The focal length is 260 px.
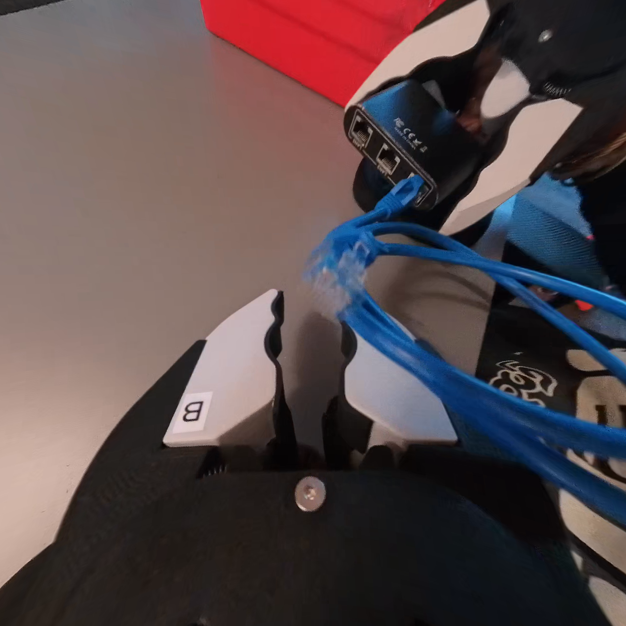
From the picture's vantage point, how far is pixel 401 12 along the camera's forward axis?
20.8cm

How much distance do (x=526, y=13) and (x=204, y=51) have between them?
32.8 centimetres

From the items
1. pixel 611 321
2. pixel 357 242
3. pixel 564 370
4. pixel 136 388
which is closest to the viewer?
pixel 357 242

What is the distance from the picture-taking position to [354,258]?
4.15 inches

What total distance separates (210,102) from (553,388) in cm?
38.8

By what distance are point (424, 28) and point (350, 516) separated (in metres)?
0.246

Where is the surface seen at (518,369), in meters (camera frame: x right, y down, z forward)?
(0.155, 0.043, 0.197)

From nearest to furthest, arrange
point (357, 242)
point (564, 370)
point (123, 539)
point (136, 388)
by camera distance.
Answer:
point (123, 539)
point (357, 242)
point (136, 388)
point (564, 370)

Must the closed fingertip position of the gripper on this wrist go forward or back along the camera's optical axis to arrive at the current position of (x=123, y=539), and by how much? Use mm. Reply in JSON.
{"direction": "back", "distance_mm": 100}

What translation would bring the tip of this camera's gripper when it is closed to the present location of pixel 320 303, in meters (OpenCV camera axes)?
(0.006, 0.003, 0.040)

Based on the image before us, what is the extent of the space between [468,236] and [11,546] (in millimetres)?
325

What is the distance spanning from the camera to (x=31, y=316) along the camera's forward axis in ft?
0.494

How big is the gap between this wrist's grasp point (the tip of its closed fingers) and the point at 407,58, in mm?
162

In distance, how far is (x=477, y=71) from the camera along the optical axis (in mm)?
172

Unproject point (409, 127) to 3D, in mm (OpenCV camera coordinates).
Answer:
(54, -104, 147)

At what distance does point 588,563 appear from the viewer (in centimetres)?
12.3

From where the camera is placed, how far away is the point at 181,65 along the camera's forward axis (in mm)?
287

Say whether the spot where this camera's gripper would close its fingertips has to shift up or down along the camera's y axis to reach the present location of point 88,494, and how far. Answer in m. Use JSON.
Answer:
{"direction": "down", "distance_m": 0.046}

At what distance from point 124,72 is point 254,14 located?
0.491 ft

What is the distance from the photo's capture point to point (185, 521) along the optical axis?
0.046 metres

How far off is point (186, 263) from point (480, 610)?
0.647ft

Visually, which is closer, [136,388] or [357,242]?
[357,242]

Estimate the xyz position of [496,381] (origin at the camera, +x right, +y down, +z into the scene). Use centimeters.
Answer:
(13.3, 5.0, 19.0)

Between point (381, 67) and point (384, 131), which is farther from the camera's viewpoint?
point (381, 67)

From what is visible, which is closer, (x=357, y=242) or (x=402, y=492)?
(x=402, y=492)

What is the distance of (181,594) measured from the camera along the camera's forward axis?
3.8cm

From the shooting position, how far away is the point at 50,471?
12.2 cm
